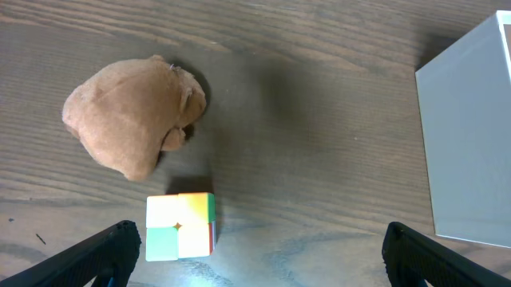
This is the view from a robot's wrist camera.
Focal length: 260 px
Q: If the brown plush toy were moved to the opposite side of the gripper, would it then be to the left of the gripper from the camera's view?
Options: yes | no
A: no
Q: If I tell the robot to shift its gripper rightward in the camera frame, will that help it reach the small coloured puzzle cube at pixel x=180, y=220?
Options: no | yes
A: no
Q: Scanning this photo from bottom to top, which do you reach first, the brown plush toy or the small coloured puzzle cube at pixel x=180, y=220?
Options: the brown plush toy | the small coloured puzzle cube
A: the small coloured puzzle cube
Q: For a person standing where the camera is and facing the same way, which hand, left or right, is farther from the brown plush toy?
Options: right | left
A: right
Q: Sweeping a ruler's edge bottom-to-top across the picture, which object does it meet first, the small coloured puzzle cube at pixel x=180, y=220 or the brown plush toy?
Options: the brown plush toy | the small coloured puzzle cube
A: the small coloured puzzle cube
